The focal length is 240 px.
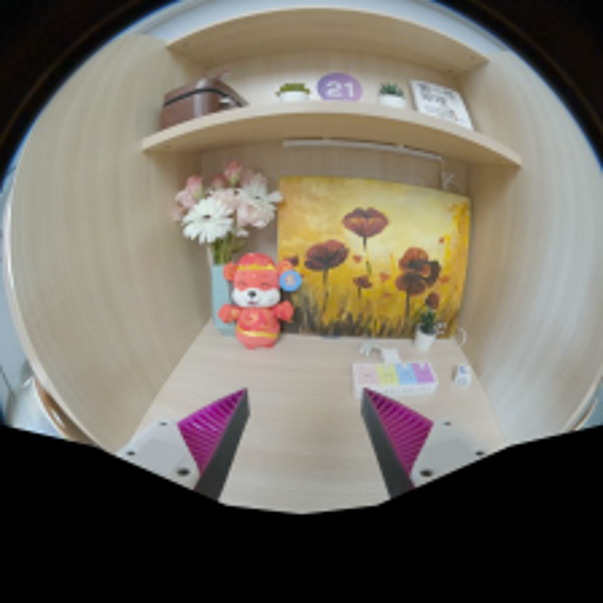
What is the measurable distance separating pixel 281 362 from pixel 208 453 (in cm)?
46.3

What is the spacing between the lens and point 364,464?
0.303 m

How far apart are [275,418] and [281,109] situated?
1.720ft

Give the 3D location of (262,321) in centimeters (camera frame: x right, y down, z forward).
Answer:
(-9.2, 4.8, 54.1)

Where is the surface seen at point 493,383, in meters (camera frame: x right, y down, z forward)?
(0.426, 0.184, 0.360)

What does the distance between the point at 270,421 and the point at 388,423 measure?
341mm

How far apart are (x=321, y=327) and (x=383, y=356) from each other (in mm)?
181

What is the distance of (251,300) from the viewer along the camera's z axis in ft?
1.681

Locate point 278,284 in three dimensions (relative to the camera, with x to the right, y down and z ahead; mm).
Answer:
(-54, -39, 546)

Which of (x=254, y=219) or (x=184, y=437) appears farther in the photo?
(x=254, y=219)

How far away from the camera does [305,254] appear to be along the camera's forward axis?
1.828ft

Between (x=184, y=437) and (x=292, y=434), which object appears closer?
(x=184, y=437)

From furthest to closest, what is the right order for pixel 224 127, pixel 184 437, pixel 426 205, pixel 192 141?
pixel 426 205 > pixel 192 141 > pixel 224 127 > pixel 184 437

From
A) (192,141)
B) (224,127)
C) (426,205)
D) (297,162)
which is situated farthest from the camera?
(297,162)

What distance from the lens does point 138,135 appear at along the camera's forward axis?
27.6cm

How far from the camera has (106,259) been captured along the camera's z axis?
11.35 inches

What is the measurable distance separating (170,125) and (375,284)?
57.5 cm

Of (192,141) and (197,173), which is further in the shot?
(197,173)

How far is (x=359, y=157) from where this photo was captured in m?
0.496

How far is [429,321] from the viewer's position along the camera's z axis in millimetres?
518

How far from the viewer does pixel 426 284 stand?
21.08 inches

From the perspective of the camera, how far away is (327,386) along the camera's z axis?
18.36 inches

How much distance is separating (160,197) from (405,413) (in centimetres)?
55.7
